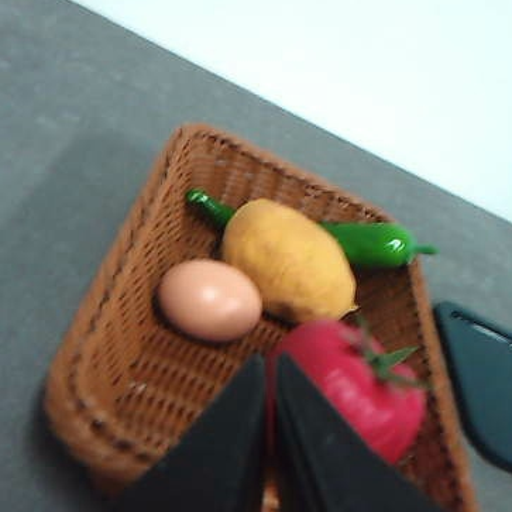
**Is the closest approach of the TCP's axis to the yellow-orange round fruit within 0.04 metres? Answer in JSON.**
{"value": false}

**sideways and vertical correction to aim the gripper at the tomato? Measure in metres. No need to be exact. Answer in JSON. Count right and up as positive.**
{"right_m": 0.04, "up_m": -0.10}

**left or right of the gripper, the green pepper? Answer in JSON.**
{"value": "right"}

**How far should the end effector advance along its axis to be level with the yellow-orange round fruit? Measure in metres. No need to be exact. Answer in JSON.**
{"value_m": 0.24}

